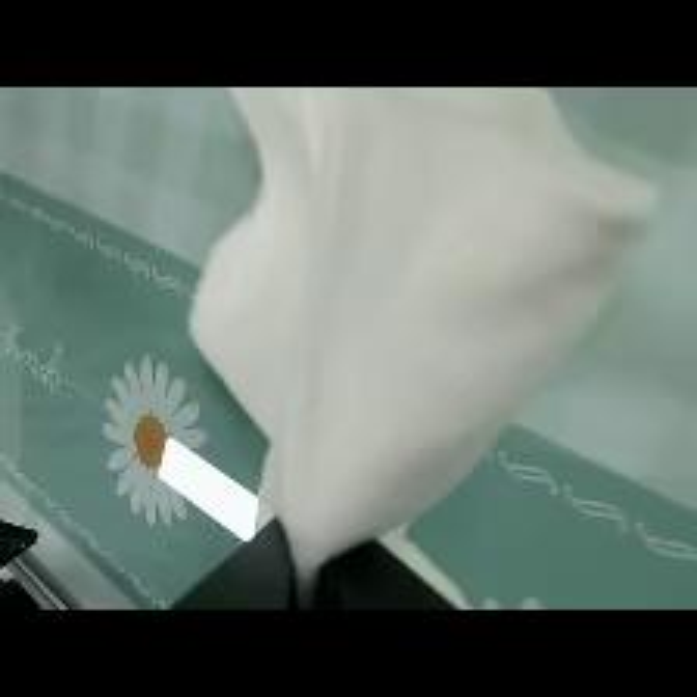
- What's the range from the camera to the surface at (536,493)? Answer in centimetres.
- 32.5 cm
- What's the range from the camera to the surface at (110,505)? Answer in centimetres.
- 57.4 cm
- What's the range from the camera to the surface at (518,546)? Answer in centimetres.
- 33.3 cm
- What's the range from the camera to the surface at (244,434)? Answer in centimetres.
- 45.4 cm
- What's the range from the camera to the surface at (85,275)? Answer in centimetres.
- 55.4 cm
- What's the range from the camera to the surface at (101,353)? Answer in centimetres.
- 55.5 cm
